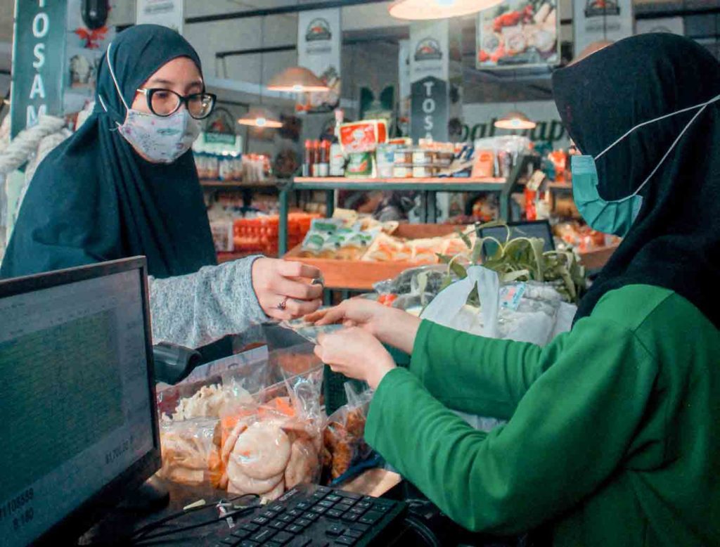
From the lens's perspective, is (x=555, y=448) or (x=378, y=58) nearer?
(x=555, y=448)

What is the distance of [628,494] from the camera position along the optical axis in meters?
1.19

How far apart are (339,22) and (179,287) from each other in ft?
29.3

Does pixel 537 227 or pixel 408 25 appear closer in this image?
pixel 537 227

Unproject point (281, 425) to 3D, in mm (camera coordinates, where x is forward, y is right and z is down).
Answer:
(1289, -146, 283)

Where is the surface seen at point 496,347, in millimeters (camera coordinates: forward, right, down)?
(1662, 329, 178)

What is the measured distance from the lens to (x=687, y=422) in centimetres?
114

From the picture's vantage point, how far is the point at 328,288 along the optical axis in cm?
410

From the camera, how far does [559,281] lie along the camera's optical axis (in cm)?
256

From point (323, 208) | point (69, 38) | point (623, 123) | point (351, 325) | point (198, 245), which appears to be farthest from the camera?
point (323, 208)

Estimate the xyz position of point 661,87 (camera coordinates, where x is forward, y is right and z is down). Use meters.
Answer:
(1.33, 0.58, -0.36)

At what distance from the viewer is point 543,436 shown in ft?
3.60

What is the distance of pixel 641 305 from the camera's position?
44.5 inches

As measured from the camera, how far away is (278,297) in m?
1.59

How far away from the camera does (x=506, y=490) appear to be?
1.11 metres

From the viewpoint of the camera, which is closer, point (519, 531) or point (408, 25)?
point (519, 531)

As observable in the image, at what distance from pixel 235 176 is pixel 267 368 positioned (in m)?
8.28

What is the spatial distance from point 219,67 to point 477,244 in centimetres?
1173

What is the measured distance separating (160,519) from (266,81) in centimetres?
1382

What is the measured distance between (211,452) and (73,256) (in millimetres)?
817

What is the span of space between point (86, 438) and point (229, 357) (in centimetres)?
68

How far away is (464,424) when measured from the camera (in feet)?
4.05

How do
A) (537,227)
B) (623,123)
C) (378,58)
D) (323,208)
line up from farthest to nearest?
(378,58) > (323,208) > (537,227) > (623,123)
